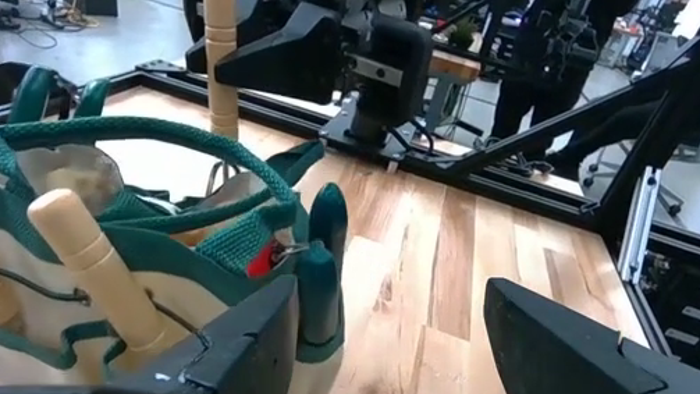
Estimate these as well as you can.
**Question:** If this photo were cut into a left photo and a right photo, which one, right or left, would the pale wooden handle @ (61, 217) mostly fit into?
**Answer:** Left.

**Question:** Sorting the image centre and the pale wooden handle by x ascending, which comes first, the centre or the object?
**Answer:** The object.

